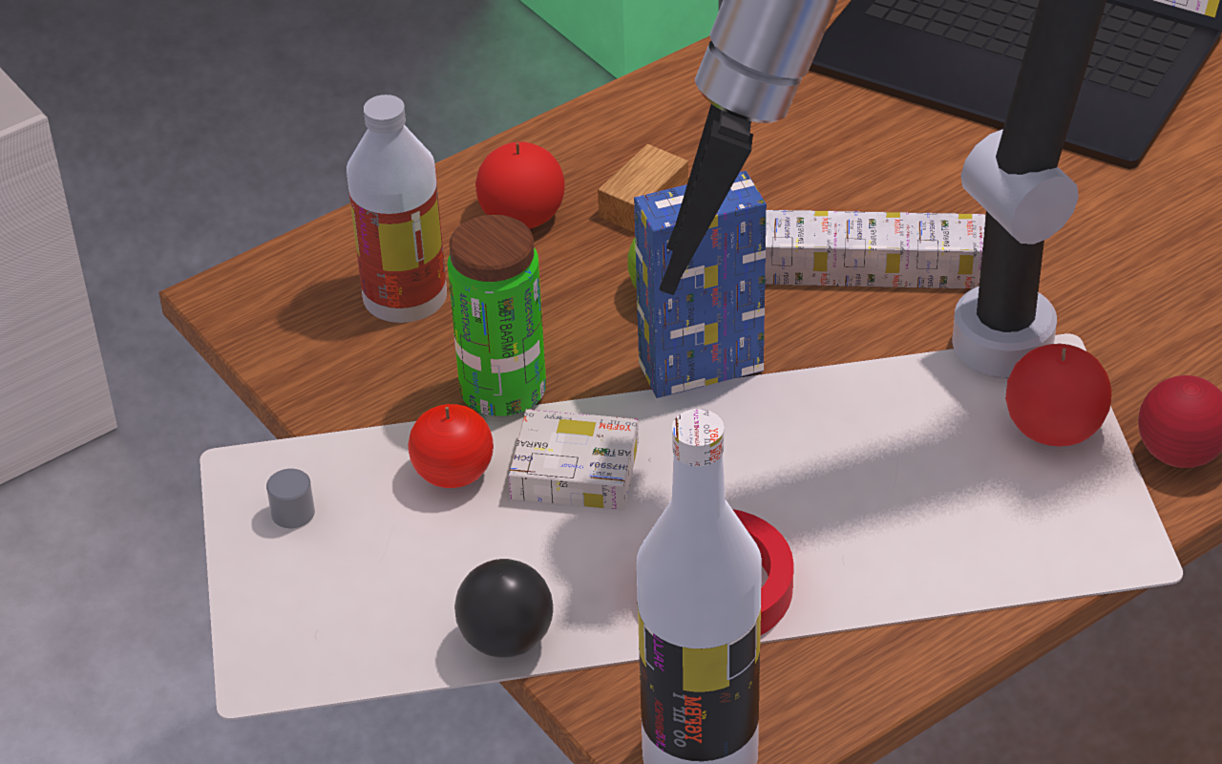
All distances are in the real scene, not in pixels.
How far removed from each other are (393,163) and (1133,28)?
0.709 meters

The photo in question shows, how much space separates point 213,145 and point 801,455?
61.59 inches

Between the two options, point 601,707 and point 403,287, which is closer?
point 601,707

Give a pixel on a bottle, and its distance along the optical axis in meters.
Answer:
(395, 217), 1.926 meters

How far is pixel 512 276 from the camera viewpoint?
1824 mm

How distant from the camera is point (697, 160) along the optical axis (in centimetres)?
171.8

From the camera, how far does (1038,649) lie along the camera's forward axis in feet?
5.784

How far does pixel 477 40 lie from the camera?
3.408 meters

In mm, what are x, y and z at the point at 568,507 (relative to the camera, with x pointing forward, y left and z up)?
(1849, 31, -90)

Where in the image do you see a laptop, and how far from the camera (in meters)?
(987, 53), 2.209 meters

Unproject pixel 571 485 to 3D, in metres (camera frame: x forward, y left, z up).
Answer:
(1.835, 0.028, -0.074)

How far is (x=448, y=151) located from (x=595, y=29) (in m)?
0.262

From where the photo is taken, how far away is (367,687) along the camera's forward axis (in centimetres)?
173.3

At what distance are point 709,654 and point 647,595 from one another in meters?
0.054

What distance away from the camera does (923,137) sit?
2.147m

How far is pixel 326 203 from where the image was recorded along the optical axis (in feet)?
10.405

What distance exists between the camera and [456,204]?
6.895ft

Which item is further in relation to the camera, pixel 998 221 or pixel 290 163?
pixel 290 163
